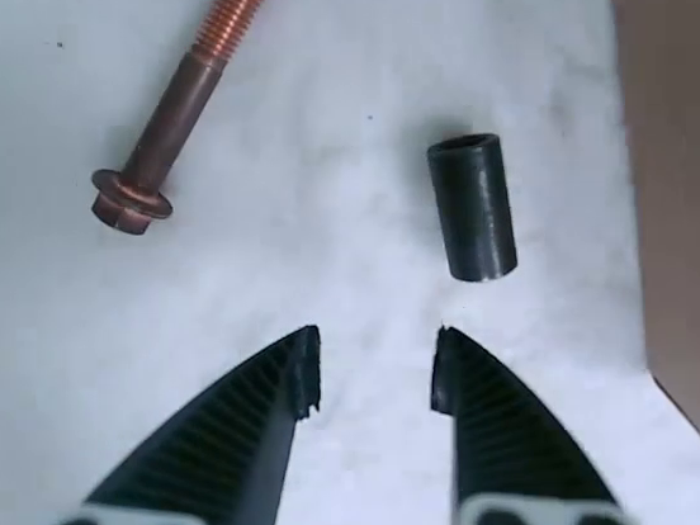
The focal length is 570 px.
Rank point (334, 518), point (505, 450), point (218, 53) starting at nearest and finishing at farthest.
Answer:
point (505, 450) < point (218, 53) < point (334, 518)

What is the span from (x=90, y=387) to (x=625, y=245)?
18.1 centimetres

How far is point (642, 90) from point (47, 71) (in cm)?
16.1

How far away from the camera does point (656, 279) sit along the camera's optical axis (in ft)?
0.589

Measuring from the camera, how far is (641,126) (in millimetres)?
164

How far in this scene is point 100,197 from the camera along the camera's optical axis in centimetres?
15.9

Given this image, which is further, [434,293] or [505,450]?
[434,293]

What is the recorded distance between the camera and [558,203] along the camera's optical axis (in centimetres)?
17.8

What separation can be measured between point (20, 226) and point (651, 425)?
0.219 m

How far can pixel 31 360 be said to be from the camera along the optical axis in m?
0.187

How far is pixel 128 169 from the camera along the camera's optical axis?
0.522 ft

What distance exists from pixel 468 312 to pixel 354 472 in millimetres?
74

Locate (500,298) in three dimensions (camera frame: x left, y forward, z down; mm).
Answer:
(-50, 188, 12)

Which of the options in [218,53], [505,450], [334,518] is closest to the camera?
[505,450]

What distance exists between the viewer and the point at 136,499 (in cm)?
8.5

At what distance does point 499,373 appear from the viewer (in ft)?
0.387

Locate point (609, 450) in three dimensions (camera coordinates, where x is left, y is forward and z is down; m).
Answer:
(-0.094, 0.207, 0.068)

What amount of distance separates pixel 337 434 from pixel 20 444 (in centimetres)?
11.1

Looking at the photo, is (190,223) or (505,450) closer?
(505,450)

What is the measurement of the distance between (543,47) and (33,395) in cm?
19.3

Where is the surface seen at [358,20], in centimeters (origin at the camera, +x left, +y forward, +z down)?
(-0.2, 15.3, -6.4)

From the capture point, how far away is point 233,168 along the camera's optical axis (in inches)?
6.55

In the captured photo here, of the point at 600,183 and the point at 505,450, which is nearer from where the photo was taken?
the point at 505,450
